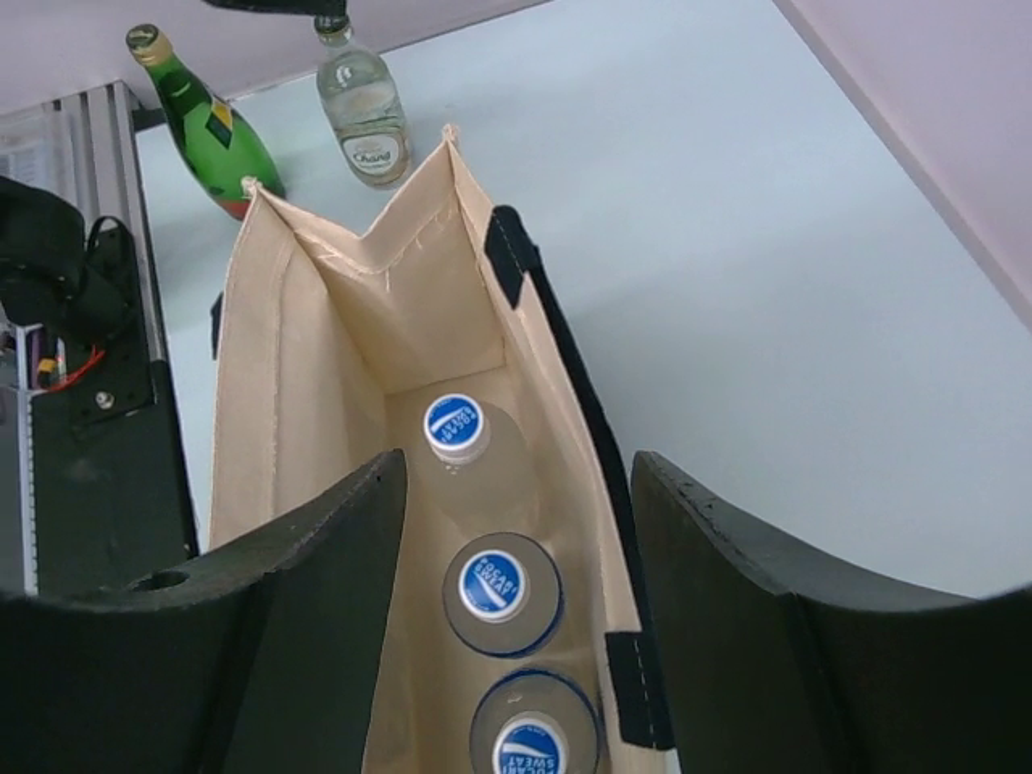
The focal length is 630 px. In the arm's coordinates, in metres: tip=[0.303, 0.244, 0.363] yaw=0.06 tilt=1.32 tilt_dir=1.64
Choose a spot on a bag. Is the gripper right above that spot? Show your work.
Bag: pixel (349, 329)
Going straight down, the gripper lands at: (534, 573)
Error right in the picture ≈ -0.114 m
Error up in the picture ≈ 0.151 m
Picture right, in the arm's axes = (cos(yaw), sin(yaw)) = (cos(0.06), sin(0.06)) = (0.998, 0.060)
Picture up, in the arm's axes = (-sin(yaw), cos(yaw)) = (-0.060, 0.998)
Move = error right · picture right + error up · picture up = -0.114 · (0.998, 0.060) + 0.151 · (-0.060, 0.998) = (-0.123, 0.144) m
Goal = tip + move = (0.303, 0.244) + (-0.123, 0.144) = (0.180, 0.388) m
Length of the move = √((-0.123)² + 0.144²) = 0.189 m
Lined up (within 0.02 m)? 0.189 ≥ 0.02, so no
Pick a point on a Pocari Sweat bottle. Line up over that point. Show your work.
Pocari Sweat bottle: pixel (536, 721)
Going straight down, the gripper lands at: (534, 573)
Error right in the picture ≈ 0.000 m
Error up in the picture ≈ -0.063 m
Picture right, in the arm's axes = (cos(yaw), sin(yaw)) = (cos(0.06), sin(0.06)) = (0.998, 0.060)
Picture up, in the arm's axes = (-sin(yaw), cos(yaw)) = (-0.060, 0.998)
Move = error right · picture right + error up · picture up = 0.000 · (0.998, 0.060) + (-0.063) · (-0.060, 0.998) = (0.004, -0.063) m
Goal = tip + move = (0.303, 0.244) + (0.004, -0.063) = (0.307, 0.181) m
Length of the move = √(0.004² + (-0.063)²) = 0.063 m
Lined up before moving (within 0.02 m)? 0.063 ≥ 0.02, so no
